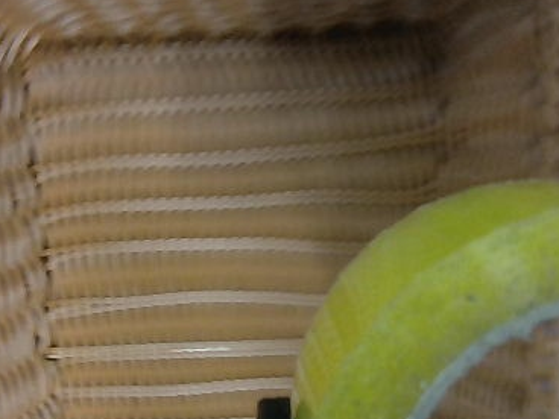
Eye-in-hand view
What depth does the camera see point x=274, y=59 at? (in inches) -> roughly 11.7 inches
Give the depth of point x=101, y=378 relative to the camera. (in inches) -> roughly 12.5 inches
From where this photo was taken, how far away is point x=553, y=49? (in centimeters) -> roughly 24.6 centimeters
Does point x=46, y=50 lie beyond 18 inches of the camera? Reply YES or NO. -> NO
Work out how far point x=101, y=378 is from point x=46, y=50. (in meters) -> roughly 0.143 meters
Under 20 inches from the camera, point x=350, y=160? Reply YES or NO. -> YES
